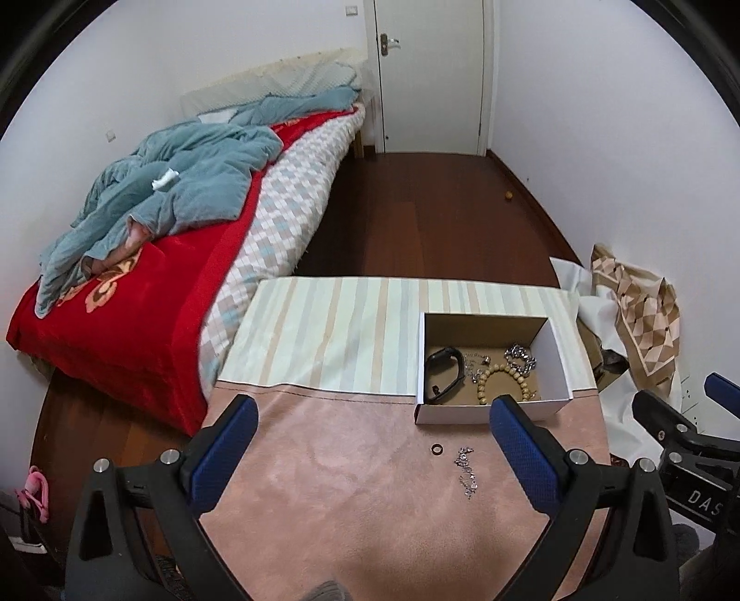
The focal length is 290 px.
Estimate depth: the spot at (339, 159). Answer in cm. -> 104.2
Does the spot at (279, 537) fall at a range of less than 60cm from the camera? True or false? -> true
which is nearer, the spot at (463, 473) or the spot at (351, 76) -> spot at (463, 473)
